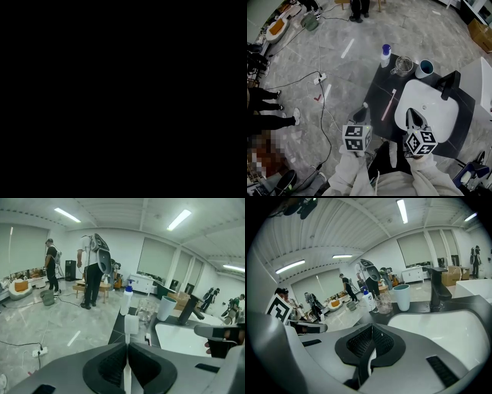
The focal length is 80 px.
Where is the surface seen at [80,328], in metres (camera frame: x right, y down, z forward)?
(-0.701, 0.513, 1.095)

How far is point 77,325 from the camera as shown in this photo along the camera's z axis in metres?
1.128

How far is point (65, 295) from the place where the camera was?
2.044 metres

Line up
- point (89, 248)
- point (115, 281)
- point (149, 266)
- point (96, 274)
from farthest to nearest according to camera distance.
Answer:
1. point (149, 266)
2. point (115, 281)
3. point (96, 274)
4. point (89, 248)

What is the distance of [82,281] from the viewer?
1.988m

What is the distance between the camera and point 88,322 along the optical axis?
1255mm

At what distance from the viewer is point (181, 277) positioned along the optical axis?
3.304 metres

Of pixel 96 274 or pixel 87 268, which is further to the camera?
pixel 96 274

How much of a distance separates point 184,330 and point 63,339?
137.6 centimetres

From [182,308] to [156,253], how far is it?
266.8 cm

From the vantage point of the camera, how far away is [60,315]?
1243 millimetres

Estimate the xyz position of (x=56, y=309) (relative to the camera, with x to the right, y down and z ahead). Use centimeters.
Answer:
(-147.1, 24.8, 139.0)

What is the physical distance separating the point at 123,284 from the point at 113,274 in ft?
3.525

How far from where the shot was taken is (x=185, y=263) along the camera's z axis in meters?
3.051

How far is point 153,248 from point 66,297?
3929 millimetres

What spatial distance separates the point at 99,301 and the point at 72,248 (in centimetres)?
356.8

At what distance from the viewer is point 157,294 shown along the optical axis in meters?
3.497

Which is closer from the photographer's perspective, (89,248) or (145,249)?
(89,248)

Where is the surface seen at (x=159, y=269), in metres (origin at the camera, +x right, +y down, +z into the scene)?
(1.731, -1.297, 3.397)

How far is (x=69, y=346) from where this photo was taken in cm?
76.2

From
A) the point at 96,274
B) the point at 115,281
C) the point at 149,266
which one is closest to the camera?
the point at 96,274

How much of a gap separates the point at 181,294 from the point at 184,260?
2.031 metres

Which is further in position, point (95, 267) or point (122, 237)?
point (122, 237)
